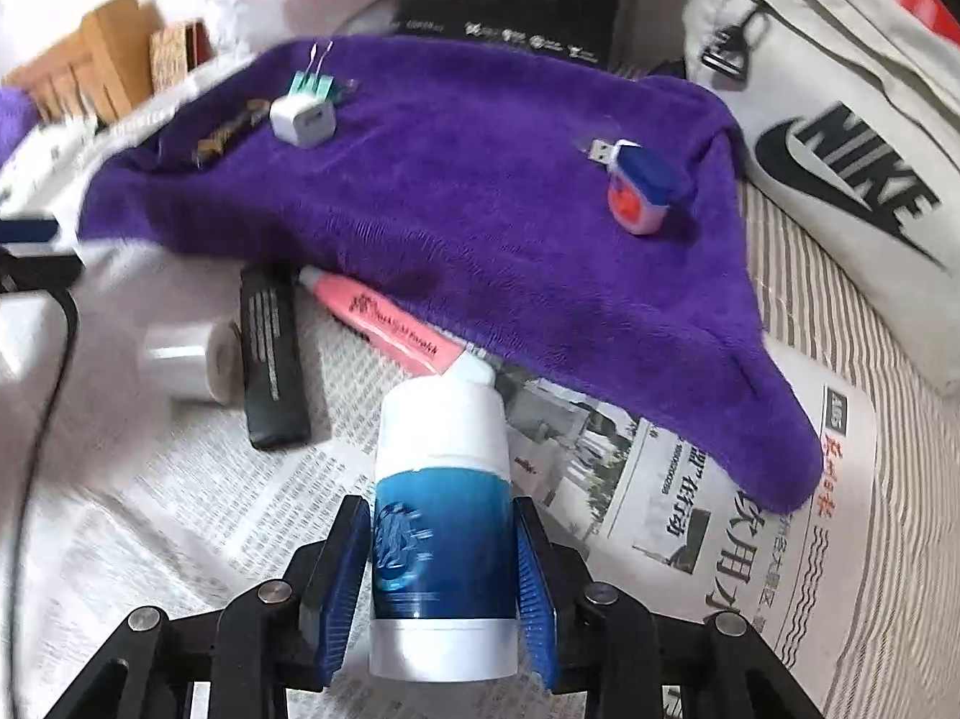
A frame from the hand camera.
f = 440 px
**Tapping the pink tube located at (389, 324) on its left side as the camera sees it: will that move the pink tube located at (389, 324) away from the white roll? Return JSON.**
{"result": "yes"}

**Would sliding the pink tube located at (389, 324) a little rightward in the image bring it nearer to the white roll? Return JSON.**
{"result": "no"}

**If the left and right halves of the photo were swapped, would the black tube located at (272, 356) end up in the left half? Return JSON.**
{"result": "no"}

